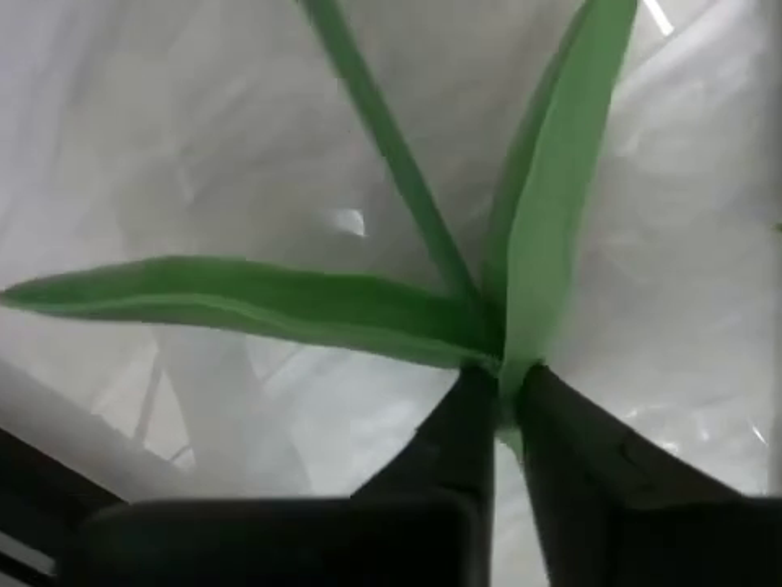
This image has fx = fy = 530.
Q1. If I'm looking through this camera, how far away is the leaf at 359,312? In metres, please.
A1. It's about 0.090 m away.

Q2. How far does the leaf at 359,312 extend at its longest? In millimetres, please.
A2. Estimated 75 mm.

